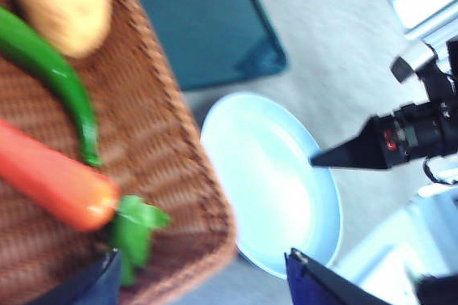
Prompt: Hey, can you tell whether the carrot at (21, 166) is left or right of the gripper in this picture?
Response: left

Prompt: Tell me if the brown wicker basket at (182, 179) is on the right or left side of the gripper as shown in the photo.
Response: left

